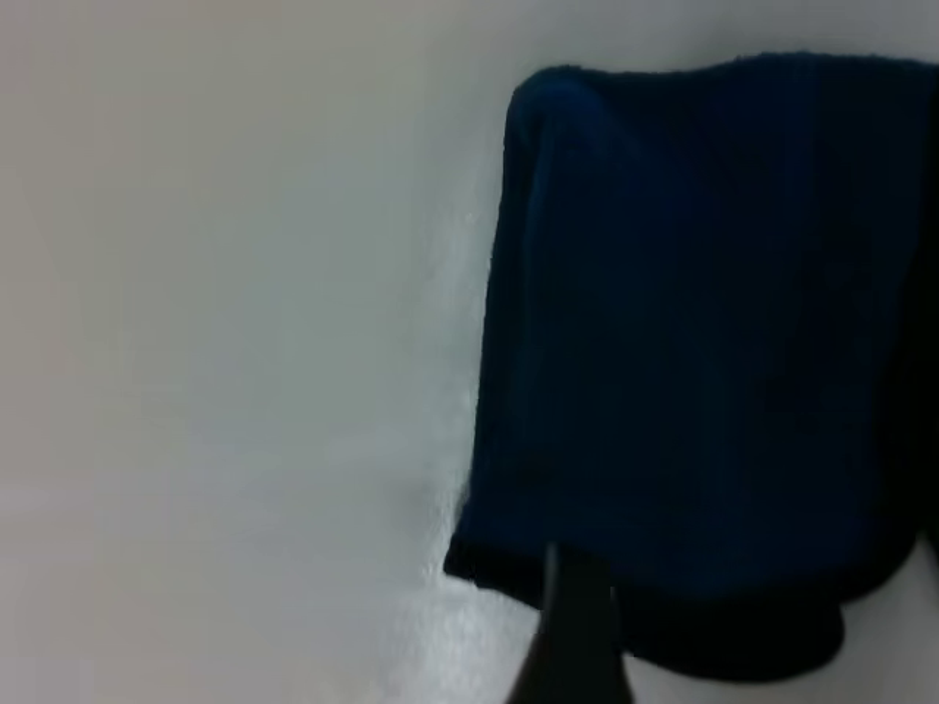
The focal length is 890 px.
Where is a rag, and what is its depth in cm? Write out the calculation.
Pixel: (704, 324)
Endpoints: (691, 72), (691, 675)
Span in pixels = 675 − 72 = 603 px
Real span ≈ 13.7 cm
Distance = focal length × real span ÷ span in pixels = 890 × 13.7 ÷ 603 = 20.2 cm
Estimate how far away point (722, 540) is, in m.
0.20
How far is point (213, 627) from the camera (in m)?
0.24
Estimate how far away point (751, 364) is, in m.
0.20
